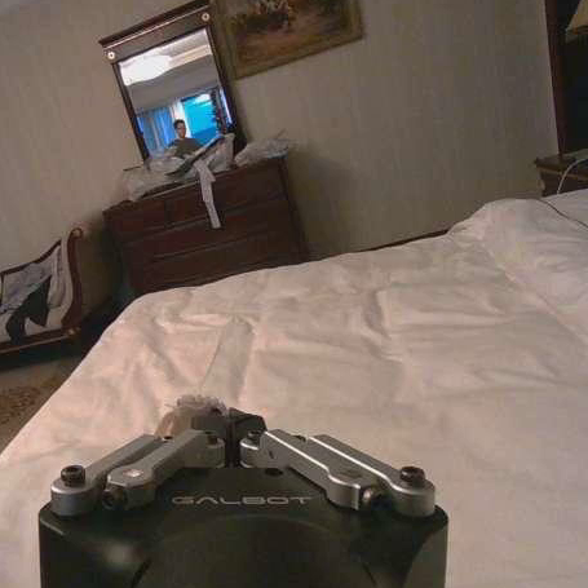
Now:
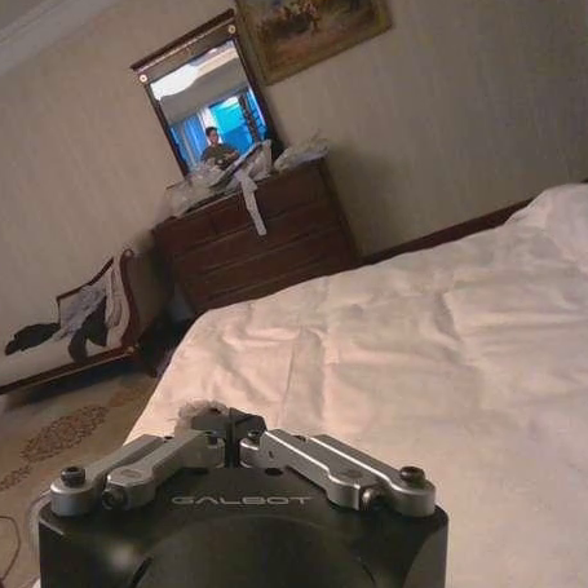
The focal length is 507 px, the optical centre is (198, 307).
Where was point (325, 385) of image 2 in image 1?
[246, 371]
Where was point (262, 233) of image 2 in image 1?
[216, 226]
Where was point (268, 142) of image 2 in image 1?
[231, 136]
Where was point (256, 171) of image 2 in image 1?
[216, 163]
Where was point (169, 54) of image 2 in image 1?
[140, 34]
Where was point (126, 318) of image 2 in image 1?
[68, 299]
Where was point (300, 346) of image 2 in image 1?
[230, 333]
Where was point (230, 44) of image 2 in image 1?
[203, 34]
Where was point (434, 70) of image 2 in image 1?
[399, 84]
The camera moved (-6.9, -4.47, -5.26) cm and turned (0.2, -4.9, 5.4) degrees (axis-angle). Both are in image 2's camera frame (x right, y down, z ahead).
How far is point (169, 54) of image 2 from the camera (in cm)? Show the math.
Match in image 1: (140, 34)
Lens distortion: small
With the camera's turn undone = (140, 34) rotated by (-0.2, 4.9, -5.4) degrees = (159, 43)
Shift in y = 43 - 54 = -11 px
Pixels from centre = 43 - 307 = -264 px
Depth = (focal length × move down - pixels from centre × move ahead) / shift = (507 × (-4.47) - (-264) × (-5.26)) / (-11) = (-2266.29 - 1388.64) / (-11) = -3654.93 / (-11) = 332.3 cm
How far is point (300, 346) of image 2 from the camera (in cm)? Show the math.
Match in image 1: (230, 333)
Lens distortion: small
With the camera's turn undone = (230, 333) rotated by (-0.2, 4.9, -5.4) degrees = (276, 330)
Shift in x = 276 - 300 = -24 px
Pixels from centre = 276 - 198 = 78 px
Depth = (focal length × move right - pixels from centre × move ahead) / shift = (507 × (-6.9) - 78 × (-5.26)) / (-24) = (-3498.3 - (-410.28)) / (-24) = -3088.02 / (-24) = 128.7 cm
